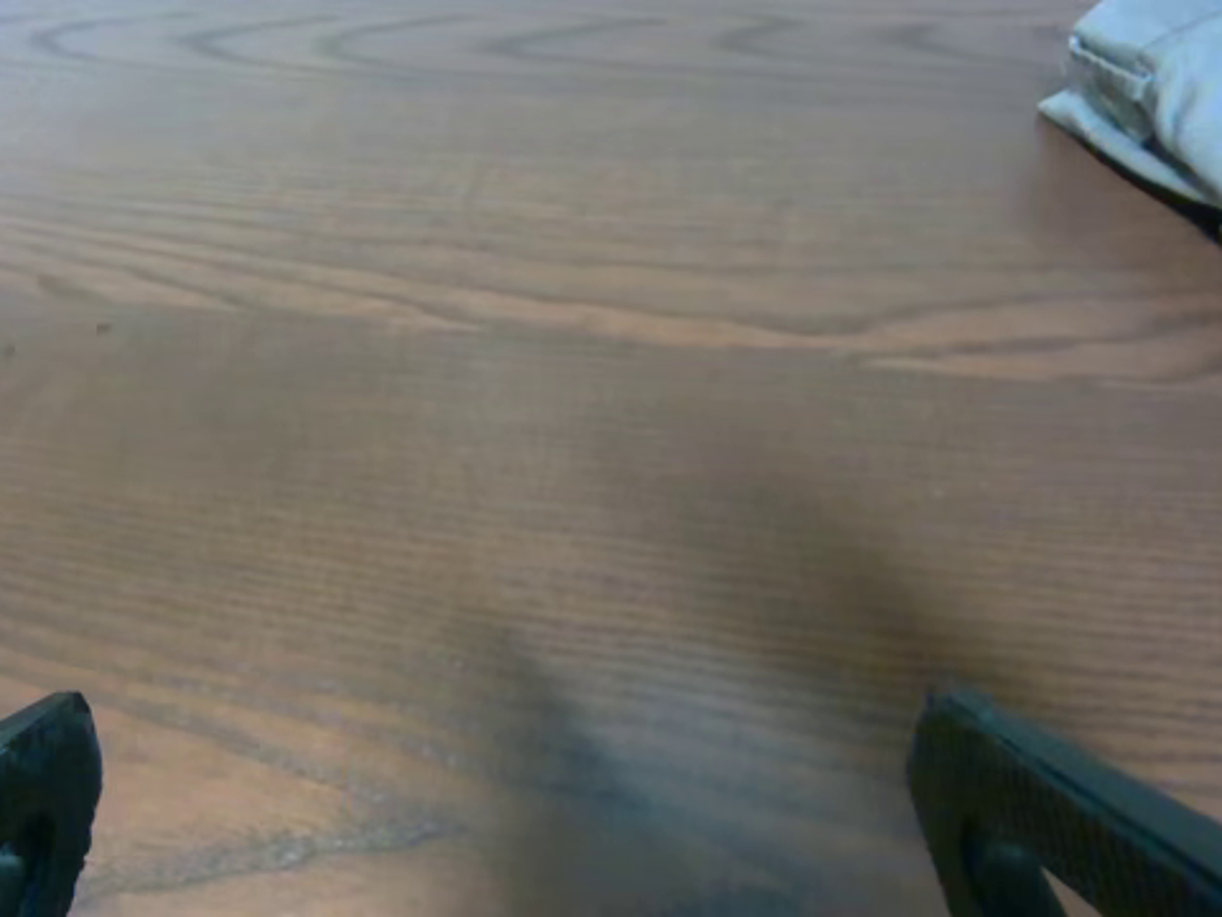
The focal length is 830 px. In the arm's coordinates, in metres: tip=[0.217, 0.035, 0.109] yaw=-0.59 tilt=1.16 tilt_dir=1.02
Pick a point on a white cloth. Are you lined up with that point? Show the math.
White cloth: at (1192, 98)
Spot straight below the gripper: below the image
Gap right in the image ≈ 0.261 m
Gap up in the image ≈ 0.278 m
Image right, in the arm's axes = (cos(yaw), sin(yaw)) = (cos(-0.59), sin(-0.59)) = (0.831, -0.556)
Image up, in the arm's axes = (-sin(yaw), cos(yaw)) = (0.556, 0.831)
Move = gap right * image right + gap up * image up = 0.261 * (0.831, -0.556) + 0.278 * (0.556, 0.831) = (0.371, 0.086) m
Target = tip + move = (0.217, 0.035) + (0.371, 0.086) = (0.588, 0.121) m
Length of the move = sqrt(0.371^2 + 0.086^2) = 0.381 m
Lined up (within 0.02 m)? 0.381 >= 0.02, so no
